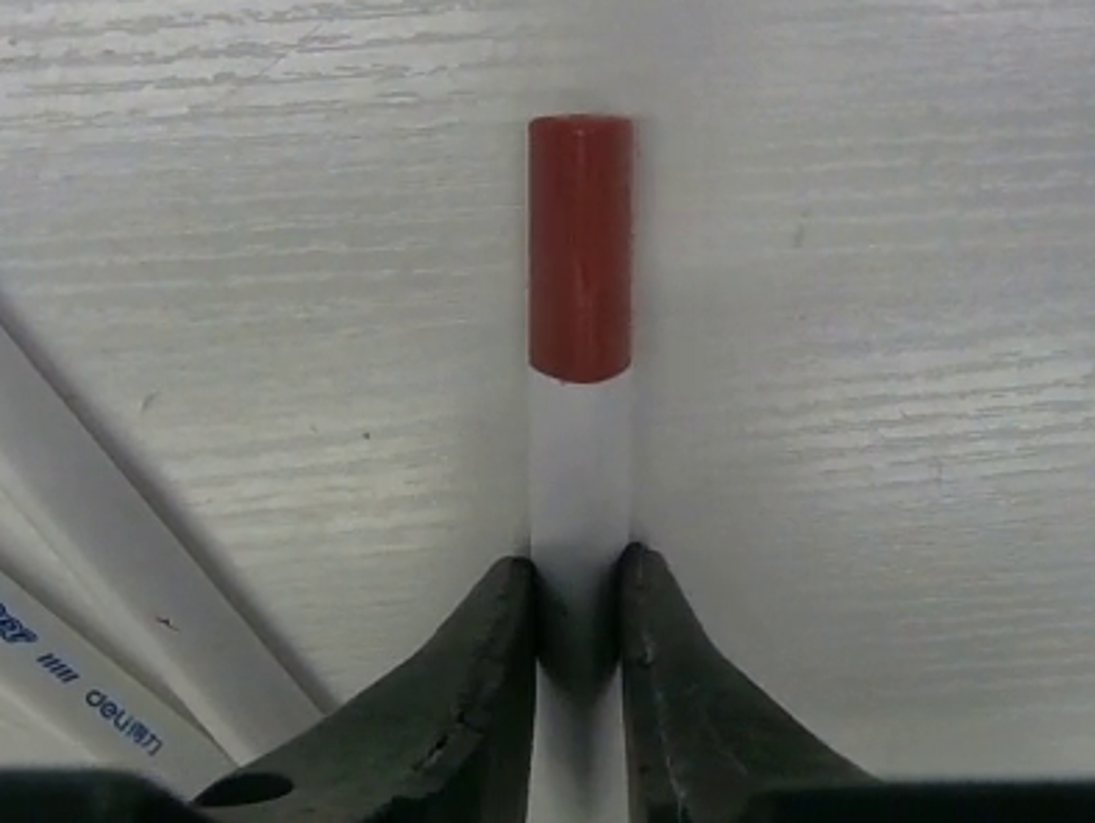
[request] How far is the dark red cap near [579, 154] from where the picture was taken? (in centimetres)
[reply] The estimated depth of the dark red cap near [579, 154] from the camera is 12.4 cm.
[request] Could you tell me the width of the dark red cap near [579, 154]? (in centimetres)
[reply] The dark red cap near [579, 154] measures 1.2 cm across.
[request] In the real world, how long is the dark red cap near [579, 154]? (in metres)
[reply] The overall length of the dark red cap near [579, 154] works out to 0.031 m.
